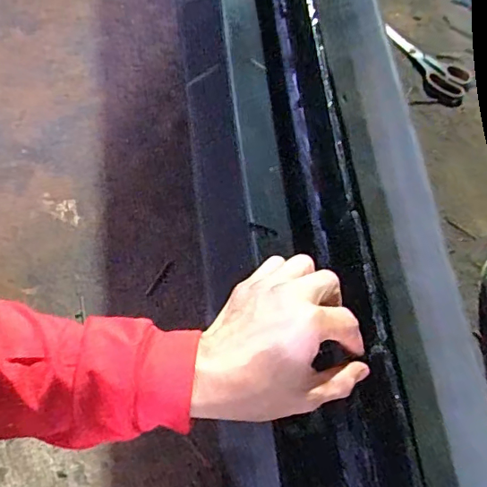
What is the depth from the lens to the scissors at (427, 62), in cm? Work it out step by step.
Opposite edges: (385, 31), (472, 82)
Actual size parallel to the image plane ~ 17.0 cm
Size in pixels = sqrt((472 - 385)**2 + (82 - 31)**2) = 101 px
Focal length ~ 500 px
Distance = focal length * actual size / size in pixels = 500 * 17.0 / 101 = 84.2 cm
